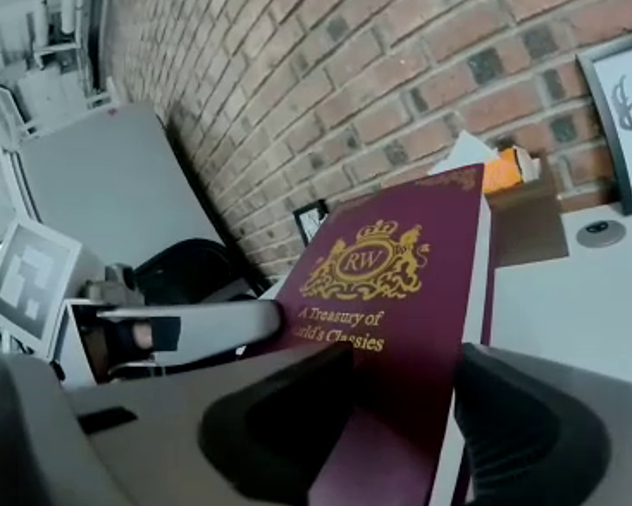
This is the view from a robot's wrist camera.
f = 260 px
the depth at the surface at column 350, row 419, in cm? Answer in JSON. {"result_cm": 10.9}
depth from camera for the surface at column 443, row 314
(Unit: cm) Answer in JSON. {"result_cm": 10.0}
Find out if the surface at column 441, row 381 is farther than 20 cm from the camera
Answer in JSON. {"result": false}
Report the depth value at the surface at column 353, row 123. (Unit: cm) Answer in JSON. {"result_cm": 42.5}
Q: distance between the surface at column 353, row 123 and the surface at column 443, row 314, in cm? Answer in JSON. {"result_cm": 41.3}
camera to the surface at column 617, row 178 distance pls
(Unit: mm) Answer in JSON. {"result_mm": 154}
